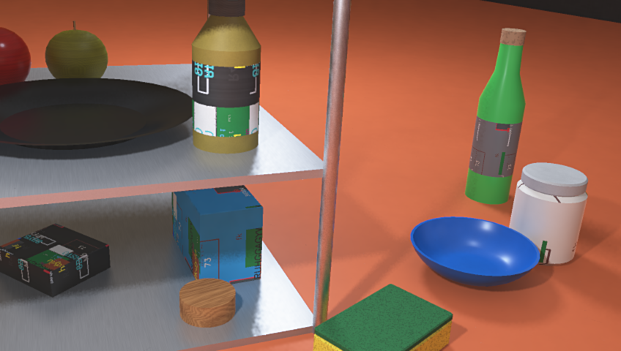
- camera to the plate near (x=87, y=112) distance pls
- 62.7 cm
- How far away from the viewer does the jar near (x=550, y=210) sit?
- 70.2 cm
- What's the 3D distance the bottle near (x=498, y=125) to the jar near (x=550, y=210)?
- 17.8 cm
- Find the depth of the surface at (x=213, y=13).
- 52.5 cm
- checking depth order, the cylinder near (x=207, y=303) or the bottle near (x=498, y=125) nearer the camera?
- the cylinder
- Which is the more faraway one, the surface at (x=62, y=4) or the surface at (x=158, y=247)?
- the surface at (x=62, y=4)
